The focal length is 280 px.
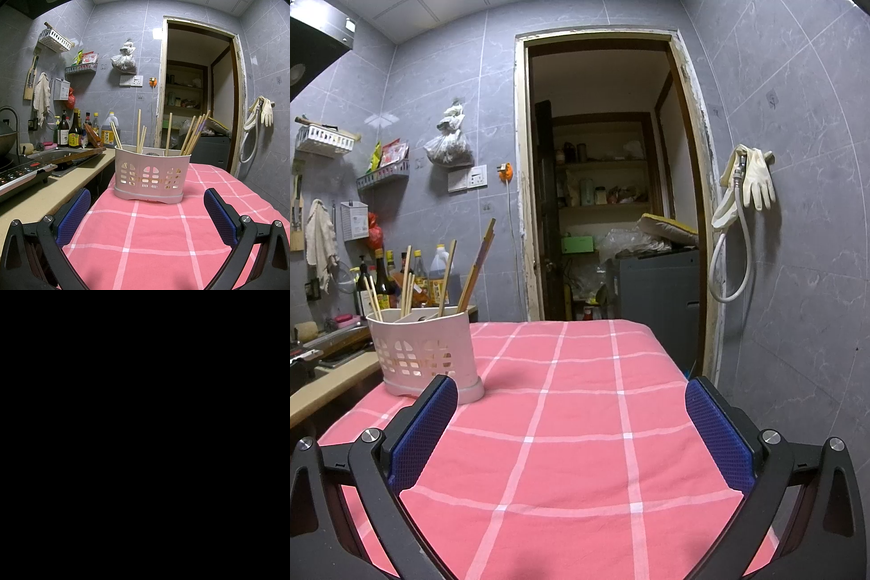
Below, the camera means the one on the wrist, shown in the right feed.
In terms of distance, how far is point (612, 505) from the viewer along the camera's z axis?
0.548 feet

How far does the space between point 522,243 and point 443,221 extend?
0.354m

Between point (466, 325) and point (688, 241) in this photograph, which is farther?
point (688, 241)

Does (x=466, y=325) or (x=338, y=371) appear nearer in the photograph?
(x=466, y=325)

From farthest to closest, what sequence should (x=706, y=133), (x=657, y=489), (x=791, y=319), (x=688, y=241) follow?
1. (x=688, y=241)
2. (x=706, y=133)
3. (x=791, y=319)
4. (x=657, y=489)

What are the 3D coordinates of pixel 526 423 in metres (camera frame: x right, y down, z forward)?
(-0.062, 0.159, 0.295)

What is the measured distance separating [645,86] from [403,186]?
6.310 feet

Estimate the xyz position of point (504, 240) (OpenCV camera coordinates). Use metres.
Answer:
(-0.283, -0.185, 0.997)

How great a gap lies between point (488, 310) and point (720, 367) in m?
0.990

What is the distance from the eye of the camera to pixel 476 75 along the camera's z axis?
0.879 metres

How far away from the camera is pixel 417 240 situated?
3.305ft

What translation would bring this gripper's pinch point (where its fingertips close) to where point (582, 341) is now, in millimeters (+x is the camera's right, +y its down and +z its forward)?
(9, 64, 417)

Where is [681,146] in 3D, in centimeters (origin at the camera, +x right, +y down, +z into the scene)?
(67.6, -95.3, 155.3)

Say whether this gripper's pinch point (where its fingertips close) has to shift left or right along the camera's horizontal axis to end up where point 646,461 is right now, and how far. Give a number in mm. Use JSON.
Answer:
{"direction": "right", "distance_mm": 69}

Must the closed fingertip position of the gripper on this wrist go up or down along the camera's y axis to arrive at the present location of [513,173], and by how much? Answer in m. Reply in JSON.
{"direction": "up", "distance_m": 0.486}

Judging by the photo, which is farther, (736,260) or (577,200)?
(577,200)

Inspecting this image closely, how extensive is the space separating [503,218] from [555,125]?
1605mm

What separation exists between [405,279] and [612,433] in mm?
390

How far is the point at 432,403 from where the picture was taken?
0.084 metres

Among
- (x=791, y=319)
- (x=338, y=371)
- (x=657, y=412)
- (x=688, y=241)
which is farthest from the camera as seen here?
(x=688, y=241)

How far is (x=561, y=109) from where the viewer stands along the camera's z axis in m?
1.996

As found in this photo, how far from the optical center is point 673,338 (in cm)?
139.9

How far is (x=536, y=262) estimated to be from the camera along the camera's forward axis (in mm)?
1033

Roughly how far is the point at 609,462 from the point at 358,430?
1.050 ft

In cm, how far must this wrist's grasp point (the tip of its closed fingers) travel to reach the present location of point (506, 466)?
17.2

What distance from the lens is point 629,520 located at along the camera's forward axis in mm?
148

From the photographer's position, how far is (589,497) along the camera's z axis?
17.7cm
